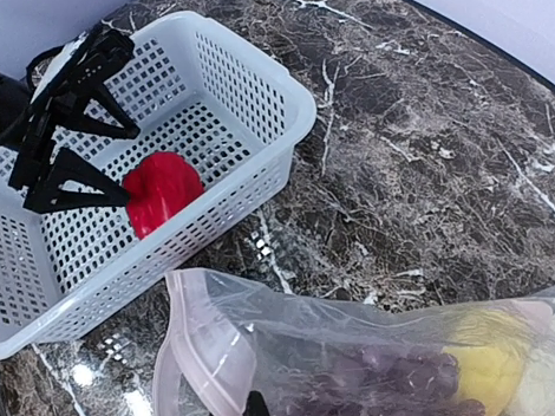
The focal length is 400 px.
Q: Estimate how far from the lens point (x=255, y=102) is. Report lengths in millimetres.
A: about 378 mm
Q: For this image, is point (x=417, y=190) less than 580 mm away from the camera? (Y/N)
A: Y
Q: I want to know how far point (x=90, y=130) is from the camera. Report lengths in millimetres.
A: about 353 mm
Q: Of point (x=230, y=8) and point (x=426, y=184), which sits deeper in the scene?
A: point (x=230, y=8)
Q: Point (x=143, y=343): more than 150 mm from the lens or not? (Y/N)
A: Y
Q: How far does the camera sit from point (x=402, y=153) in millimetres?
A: about 386 mm
